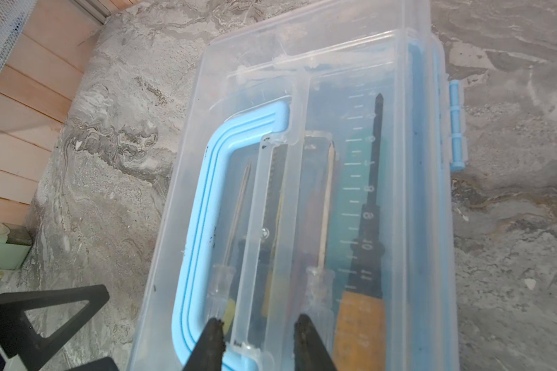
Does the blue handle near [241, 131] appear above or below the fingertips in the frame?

In the frame, the blue handle near [241, 131] is above the fingertips.

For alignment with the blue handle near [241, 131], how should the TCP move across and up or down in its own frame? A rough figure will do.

It's 1 cm to the left and 4 cm up in the gripper's frame.

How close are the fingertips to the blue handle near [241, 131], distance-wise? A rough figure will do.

Something like 9 cm.

